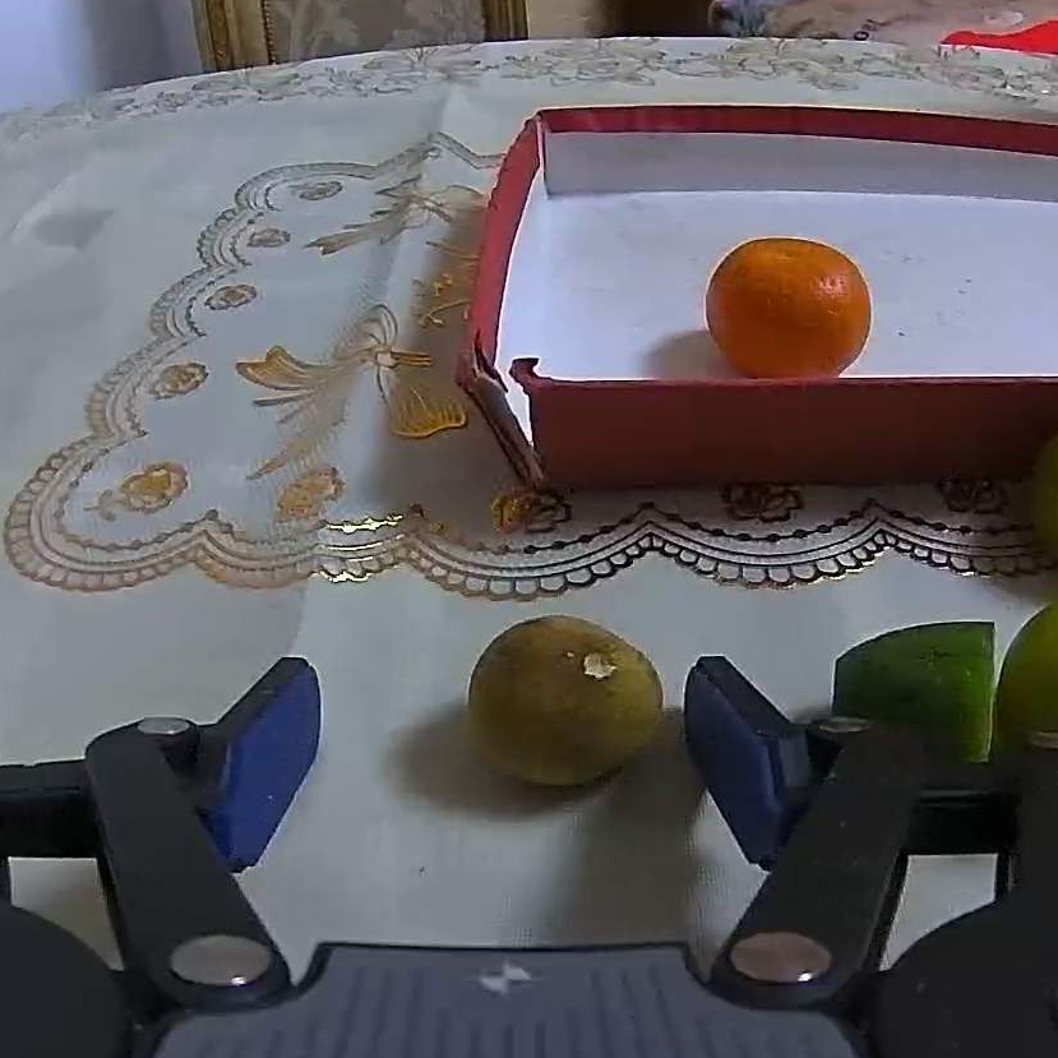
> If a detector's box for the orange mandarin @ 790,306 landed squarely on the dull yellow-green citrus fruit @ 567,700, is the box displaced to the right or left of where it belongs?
Left.
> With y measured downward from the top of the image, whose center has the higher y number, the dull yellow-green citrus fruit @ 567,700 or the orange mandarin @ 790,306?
The dull yellow-green citrus fruit.
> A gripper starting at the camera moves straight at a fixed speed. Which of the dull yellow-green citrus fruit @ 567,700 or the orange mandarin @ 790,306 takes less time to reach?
The dull yellow-green citrus fruit.
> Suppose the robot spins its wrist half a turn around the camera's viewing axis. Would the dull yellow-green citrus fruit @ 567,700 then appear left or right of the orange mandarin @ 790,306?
Right.
